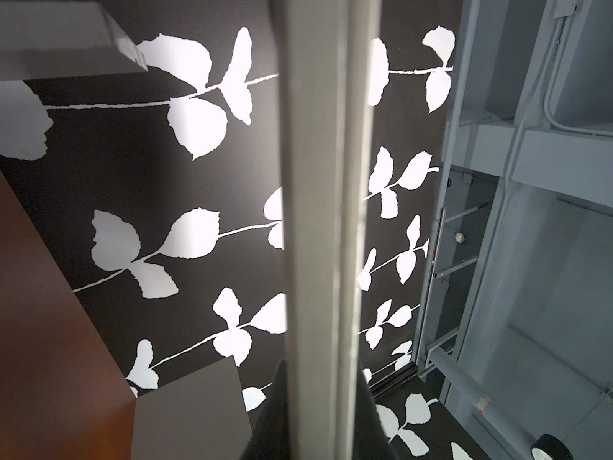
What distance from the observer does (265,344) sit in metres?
0.597

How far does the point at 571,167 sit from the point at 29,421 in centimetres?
215.5

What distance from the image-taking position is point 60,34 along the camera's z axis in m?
0.074

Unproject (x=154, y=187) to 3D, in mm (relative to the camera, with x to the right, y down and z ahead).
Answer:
(-222, -59, 377)

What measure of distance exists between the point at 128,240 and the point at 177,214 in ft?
0.255

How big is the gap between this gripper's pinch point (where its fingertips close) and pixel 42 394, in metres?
0.194

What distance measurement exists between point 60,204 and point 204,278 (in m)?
0.220

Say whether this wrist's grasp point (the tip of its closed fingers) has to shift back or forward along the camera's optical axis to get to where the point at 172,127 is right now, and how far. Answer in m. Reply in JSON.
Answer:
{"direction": "forward", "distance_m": 0.261}

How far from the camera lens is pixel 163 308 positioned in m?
0.458

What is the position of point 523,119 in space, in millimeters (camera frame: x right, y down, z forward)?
(1326, -631, 1549)

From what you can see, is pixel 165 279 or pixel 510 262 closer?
pixel 165 279

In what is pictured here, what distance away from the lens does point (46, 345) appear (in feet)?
0.606

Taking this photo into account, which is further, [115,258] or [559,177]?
[559,177]

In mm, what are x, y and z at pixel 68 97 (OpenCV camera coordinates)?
(-279, -146, 300)

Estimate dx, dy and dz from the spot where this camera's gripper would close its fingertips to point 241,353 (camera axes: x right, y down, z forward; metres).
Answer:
(-0.143, 0.206, 0.480)

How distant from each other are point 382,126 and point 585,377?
2.786 meters

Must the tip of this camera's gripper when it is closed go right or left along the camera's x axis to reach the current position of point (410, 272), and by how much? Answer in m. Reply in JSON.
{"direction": "right", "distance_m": 0.294}

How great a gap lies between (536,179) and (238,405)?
2.070 meters

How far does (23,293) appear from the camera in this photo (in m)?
0.176

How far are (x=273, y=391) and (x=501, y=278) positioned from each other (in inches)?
101.86

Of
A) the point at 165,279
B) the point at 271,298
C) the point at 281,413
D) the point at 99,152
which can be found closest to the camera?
the point at 281,413

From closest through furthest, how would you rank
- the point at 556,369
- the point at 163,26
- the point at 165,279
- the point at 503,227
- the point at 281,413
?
the point at 281,413 < the point at 163,26 < the point at 165,279 < the point at 503,227 < the point at 556,369

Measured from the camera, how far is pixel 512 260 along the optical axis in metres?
2.035

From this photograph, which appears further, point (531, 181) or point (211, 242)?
point (531, 181)

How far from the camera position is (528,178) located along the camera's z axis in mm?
1643

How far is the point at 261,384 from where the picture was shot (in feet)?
2.114

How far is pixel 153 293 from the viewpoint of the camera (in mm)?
440
